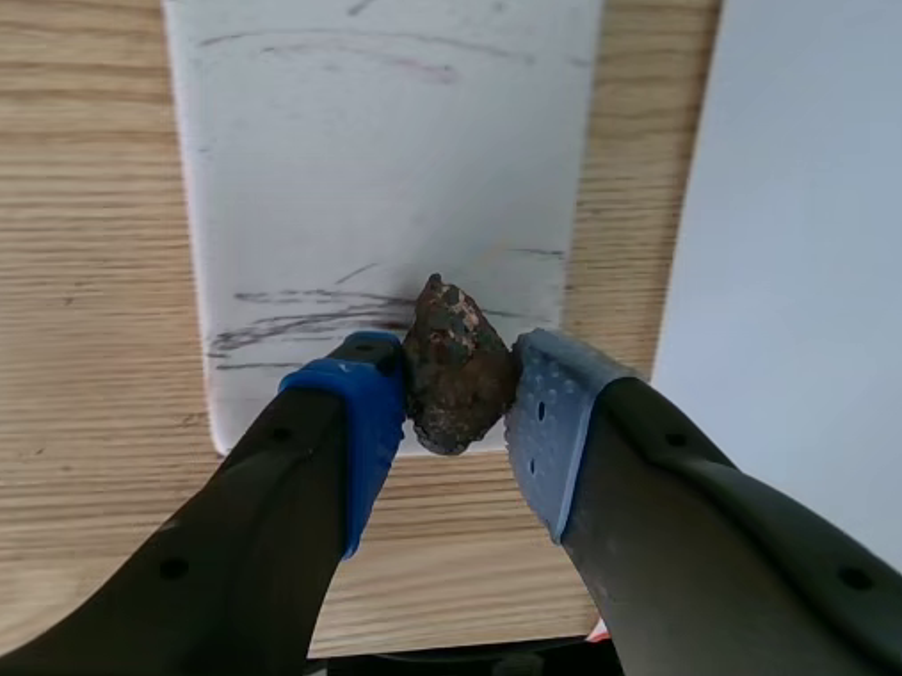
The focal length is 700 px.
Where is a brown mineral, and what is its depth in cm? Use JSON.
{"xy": [454, 369], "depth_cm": 12.5}
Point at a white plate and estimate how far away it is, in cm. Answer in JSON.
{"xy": [372, 136], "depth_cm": 9.8}
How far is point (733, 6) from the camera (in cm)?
10.7
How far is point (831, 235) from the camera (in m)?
0.128
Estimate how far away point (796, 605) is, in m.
0.074
